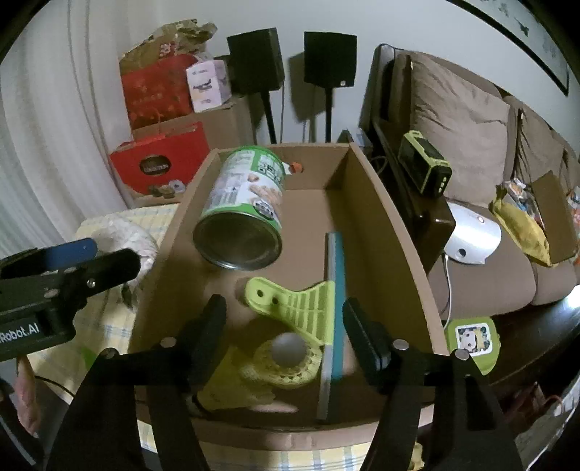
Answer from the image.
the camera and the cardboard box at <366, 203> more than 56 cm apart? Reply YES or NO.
NO
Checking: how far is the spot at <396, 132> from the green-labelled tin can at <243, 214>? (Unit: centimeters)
about 74.0 cm
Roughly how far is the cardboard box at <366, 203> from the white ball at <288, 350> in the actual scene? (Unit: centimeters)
about 20.0 cm
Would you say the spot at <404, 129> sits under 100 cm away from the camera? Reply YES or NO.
YES
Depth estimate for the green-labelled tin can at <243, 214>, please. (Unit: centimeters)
about 20.7 cm
